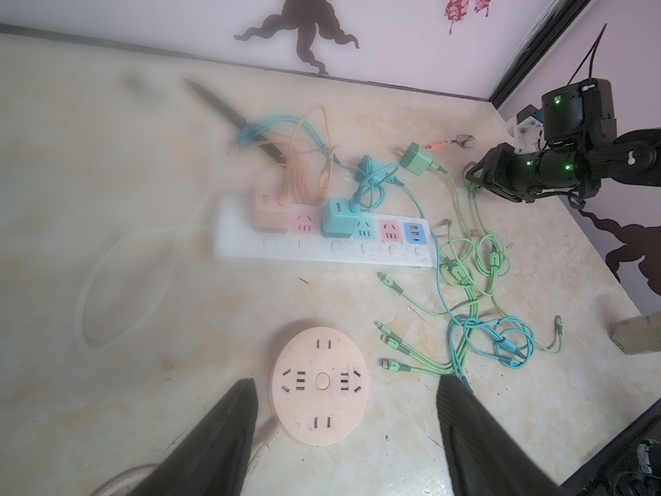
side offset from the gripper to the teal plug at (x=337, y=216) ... left by 7 mm
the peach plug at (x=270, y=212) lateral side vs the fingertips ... left
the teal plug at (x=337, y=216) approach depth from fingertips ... 239 mm
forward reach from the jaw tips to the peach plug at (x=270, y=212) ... 216 mm
